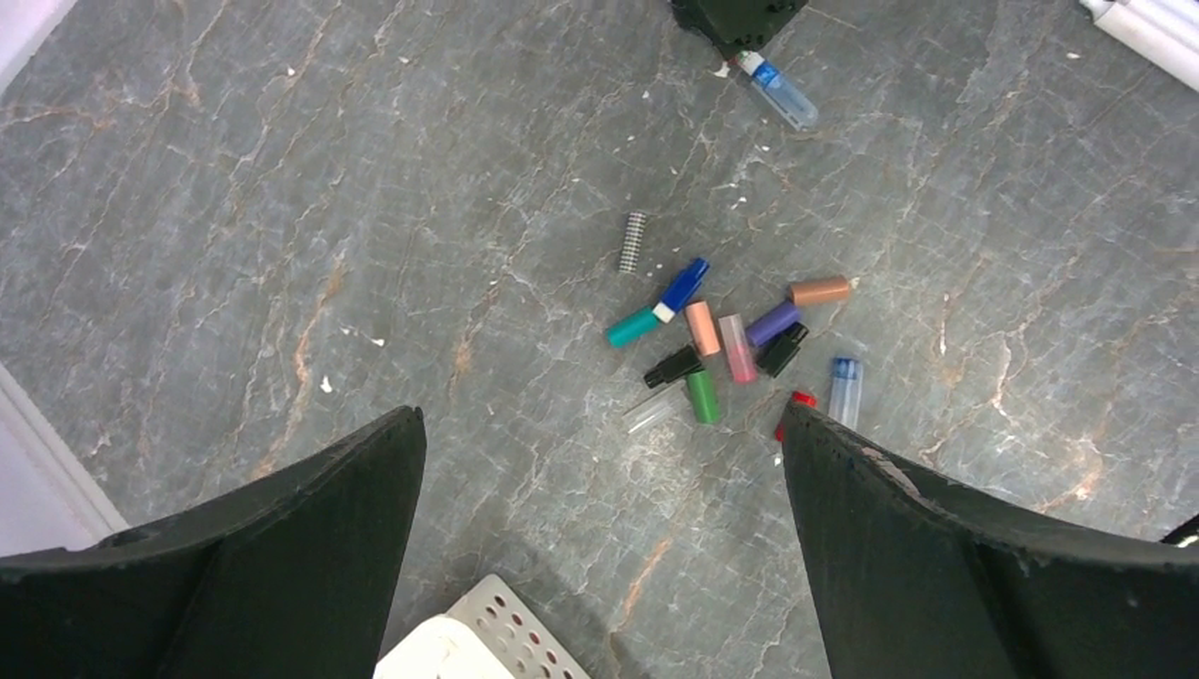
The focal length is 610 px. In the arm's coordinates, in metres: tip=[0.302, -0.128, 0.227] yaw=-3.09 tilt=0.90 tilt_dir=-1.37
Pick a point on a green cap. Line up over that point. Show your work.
Green cap: pixel (702, 389)
Spot straight below the gripper: (673, 374)
Offset right in the picture ~ 0.017 m
Offset up in the picture ~ -0.009 m
Picture right, in the arm's axes = (cos(yaw), sin(yaw)) = (cos(-3.09), sin(-3.09)) = (-0.999, -0.052)
Picture up, in the arm's axes = (-sin(yaw), cos(yaw)) = (0.052, -0.999)
Move = offset right * picture right + offset up * picture up = 0.017 * (-0.999, -0.052) + (-0.009) * (0.052, -0.999) = (-0.017, 0.008) m
Target = tip + move = (0.302, -0.128) + (-0.017, 0.008) = (0.285, -0.120) m
Length of the move = sqrt((-0.017)**2 + 0.008**2) = 0.019 m
Lined up before moving (within 0.02 m)? 0.019 < 0.02, so yes
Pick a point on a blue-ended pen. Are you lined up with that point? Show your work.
Blue-ended pen: pixel (685, 283)
Spot straight below the gripper: (673, 374)
Offset right in the picture ~ 0.008 m
Offset up in the picture ~ 0.052 m
Picture right, in the arm's axes = (cos(yaw), sin(yaw)) = (cos(-3.09), sin(-3.09)) = (-0.999, -0.052)
Picture up, in the arm's axes = (-sin(yaw), cos(yaw)) = (0.052, -0.999)
Move = offset right * picture right + offset up * picture up = 0.008 * (-0.999, -0.052) + 0.052 * (0.052, -0.999) = (-0.005, -0.052) m
Target = tip + move = (0.302, -0.128) + (-0.005, -0.052) = (0.297, -0.180) m
Length of the move = sqrt((-0.005)**2 + (-0.052)**2) = 0.052 m
Lined up (within 0.02 m)? 0.052 >= 0.02, so no
